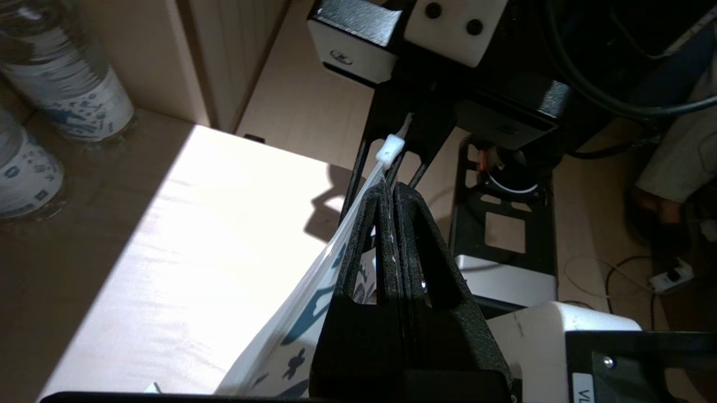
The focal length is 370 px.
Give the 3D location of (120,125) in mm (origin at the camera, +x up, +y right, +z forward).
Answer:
(79, -229, 348)

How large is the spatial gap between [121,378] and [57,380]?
4.5 cm

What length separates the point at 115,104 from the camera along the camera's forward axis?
33.1 cm

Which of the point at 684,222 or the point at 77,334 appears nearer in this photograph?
the point at 77,334

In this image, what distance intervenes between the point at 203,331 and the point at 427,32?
0.286 meters

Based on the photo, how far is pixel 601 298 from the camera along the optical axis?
1.194 m

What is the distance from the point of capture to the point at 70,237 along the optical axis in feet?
1.053

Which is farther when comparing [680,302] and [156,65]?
[680,302]

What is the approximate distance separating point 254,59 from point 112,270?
107.3 cm

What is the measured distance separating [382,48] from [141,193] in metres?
0.283

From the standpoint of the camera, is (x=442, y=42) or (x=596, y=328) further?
(x=596, y=328)

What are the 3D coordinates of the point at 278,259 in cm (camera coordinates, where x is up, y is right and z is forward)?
(-5.0, -7.7, 34.7)

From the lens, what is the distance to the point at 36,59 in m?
0.258

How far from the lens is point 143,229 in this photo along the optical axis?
13.20 inches

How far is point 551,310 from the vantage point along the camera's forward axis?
24.5 centimetres

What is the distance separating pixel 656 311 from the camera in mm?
1219

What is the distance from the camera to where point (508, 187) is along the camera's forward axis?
1.712ft

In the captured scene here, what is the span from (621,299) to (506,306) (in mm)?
1034

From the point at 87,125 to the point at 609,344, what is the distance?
17.05 inches

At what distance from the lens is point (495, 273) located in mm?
477

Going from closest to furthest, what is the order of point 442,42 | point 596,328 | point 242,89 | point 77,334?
1. point 442,42
2. point 596,328
3. point 77,334
4. point 242,89

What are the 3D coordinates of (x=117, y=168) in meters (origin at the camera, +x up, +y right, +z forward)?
(0.038, -0.237, 0.356)

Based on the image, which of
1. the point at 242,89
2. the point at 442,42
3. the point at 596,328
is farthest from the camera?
the point at 242,89
